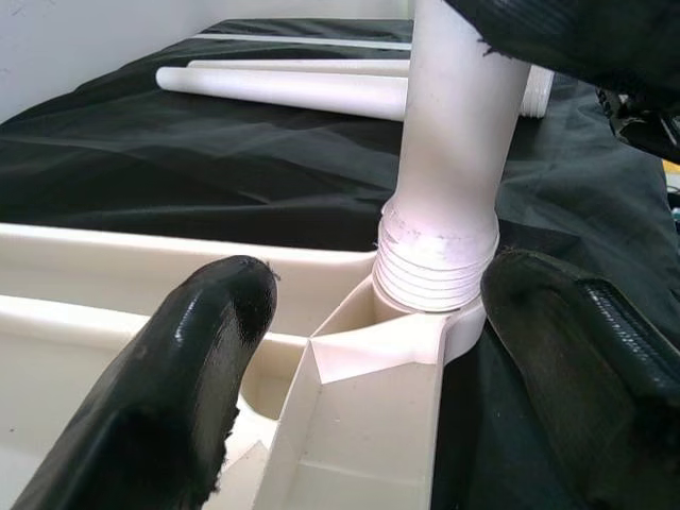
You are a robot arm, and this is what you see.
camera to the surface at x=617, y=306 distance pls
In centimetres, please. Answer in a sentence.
The distance from the camera to the surface at x=617, y=306 is 6.7 centimetres.
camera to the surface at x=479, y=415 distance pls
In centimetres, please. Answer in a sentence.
The distance from the camera to the surface at x=479, y=415 is 17.3 centimetres.
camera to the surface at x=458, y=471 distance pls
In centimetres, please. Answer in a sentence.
The distance from the camera to the surface at x=458, y=471 is 15.9 centimetres.
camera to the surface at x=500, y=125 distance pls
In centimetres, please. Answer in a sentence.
The distance from the camera to the surface at x=500, y=125 is 13.7 centimetres.
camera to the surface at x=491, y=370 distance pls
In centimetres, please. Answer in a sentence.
The distance from the camera to the surface at x=491, y=370 is 18.6 centimetres.
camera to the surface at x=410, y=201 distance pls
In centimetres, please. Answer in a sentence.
The distance from the camera to the surface at x=410, y=201 is 16.4 centimetres.
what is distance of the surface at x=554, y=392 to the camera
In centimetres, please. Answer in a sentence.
From the viewpoint of this photo, the surface at x=554, y=392 is 7.4 centimetres away.
